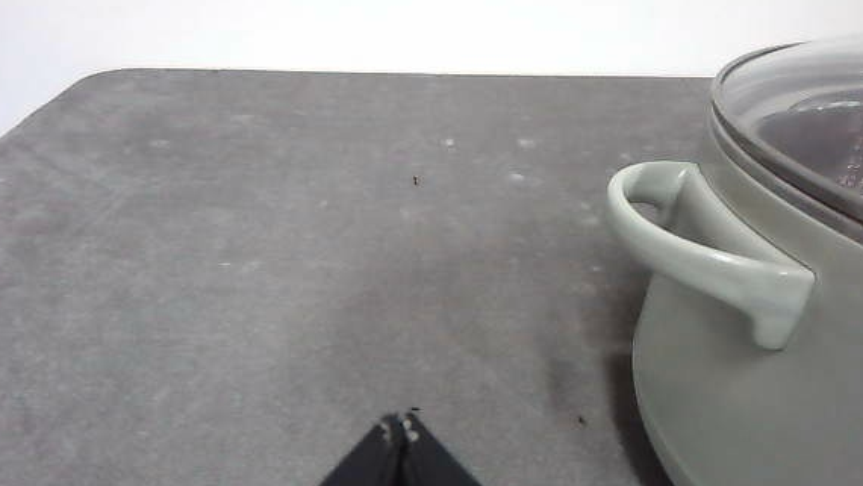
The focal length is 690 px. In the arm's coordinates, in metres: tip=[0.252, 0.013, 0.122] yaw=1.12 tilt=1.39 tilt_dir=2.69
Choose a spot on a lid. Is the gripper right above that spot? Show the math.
Lid: pixel (819, 133)
Going straight down, the gripper lands: below the picture
Error right in the picture ≈ 0.173 m
Error up in the picture ≈ 0.178 m
Picture right, in the arm's axes = (cos(yaw), sin(yaw)) = (cos(1.12), sin(1.12)) = (0.436, 0.900)
Picture up, in the arm's axes = (-sin(yaw), cos(yaw)) = (-0.900, 0.436)
Move = error right · picture right + error up · picture up = 0.173 · (0.436, 0.900) + 0.178 · (-0.900, 0.436) = (-0.085, 0.233) m
Goal = tip + move = (0.252, 0.013) + (-0.085, 0.233) = (0.167, 0.246) m
Distance to move = √((-0.085)² + 0.233²) = 0.248 m
Lined up (within 0.02 m)? 0.248 ≥ 0.02, so no
